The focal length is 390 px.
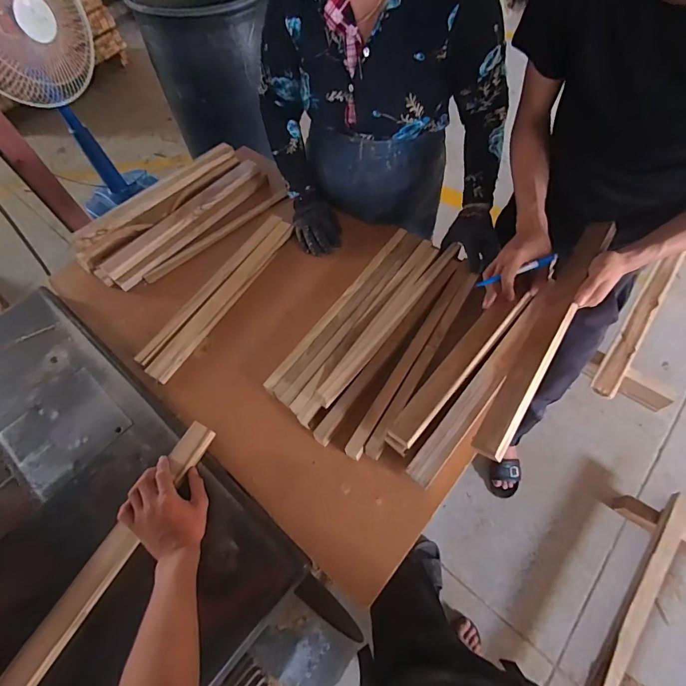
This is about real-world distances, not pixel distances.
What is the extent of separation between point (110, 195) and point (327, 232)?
1.317 metres

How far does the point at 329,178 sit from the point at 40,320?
2.370 feet

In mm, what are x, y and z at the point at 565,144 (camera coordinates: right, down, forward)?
(375, -335, 659)

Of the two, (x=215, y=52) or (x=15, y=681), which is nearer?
(x=15, y=681)

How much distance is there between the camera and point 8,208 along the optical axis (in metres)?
2.053

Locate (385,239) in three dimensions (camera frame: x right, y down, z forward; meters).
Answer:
(0.102, -0.248, 0.935)

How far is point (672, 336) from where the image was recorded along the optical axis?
161.0 cm

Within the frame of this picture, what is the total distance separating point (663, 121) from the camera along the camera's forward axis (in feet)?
1.741

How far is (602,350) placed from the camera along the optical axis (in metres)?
1.504

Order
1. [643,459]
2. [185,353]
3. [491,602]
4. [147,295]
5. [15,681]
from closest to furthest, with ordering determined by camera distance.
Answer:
[15,681] < [185,353] < [147,295] < [491,602] < [643,459]

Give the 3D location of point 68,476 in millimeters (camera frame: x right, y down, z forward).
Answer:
(-476, 231, 677)

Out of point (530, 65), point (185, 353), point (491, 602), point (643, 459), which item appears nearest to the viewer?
point (530, 65)

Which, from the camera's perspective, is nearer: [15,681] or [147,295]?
[15,681]

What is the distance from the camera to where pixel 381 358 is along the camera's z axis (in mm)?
735

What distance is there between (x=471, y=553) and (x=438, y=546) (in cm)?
11.2

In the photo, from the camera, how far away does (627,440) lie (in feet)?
4.679

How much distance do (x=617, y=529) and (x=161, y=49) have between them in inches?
91.18

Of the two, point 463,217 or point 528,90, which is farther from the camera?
point 463,217

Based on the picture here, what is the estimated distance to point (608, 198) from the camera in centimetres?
64.5

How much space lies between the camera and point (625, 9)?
0.477 m

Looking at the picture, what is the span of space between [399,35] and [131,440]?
864 millimetres

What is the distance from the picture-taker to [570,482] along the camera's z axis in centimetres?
136.9

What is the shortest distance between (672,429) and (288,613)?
1542 millimetres
